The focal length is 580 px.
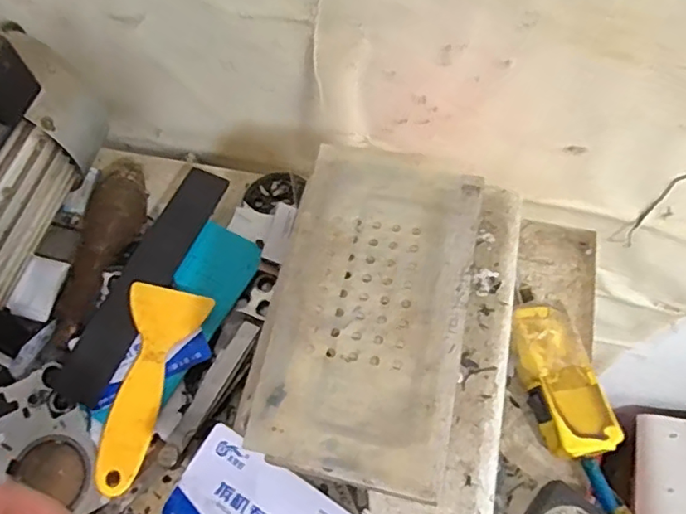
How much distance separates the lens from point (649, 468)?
83.0 cm

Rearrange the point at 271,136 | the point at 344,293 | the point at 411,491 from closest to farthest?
the point at 411,491 < the point at 344,293 < the point at 271,136

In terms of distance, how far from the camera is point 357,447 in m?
0.245

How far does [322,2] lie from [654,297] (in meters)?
0.454

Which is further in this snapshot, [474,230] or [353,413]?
[474,230]

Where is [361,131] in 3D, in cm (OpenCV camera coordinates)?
(1.5, -10.5, 48.4)

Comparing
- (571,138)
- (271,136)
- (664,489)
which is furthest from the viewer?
(664,489)

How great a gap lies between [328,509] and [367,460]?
52 mm

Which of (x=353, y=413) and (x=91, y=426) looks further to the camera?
(x=91, y=426)

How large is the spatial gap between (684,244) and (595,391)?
0.797 feet

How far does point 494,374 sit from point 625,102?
8.97 inches

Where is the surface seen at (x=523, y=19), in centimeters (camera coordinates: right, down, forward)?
(11.4, -15.1, 37.4)

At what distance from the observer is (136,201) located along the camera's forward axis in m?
0.431

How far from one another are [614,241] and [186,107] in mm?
412

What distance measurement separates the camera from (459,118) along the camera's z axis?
46.0 centimetres

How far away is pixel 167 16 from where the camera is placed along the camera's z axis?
0.432 m

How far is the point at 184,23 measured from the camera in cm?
43.3

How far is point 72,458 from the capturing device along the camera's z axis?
36.3 cm

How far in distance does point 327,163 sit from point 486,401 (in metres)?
0.151

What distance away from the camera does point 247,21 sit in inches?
16.63

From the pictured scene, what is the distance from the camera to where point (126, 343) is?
380mm

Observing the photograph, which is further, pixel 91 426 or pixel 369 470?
pixel 91 426

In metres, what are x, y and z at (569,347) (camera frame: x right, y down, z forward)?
(0.141, 0.057, 0.368)
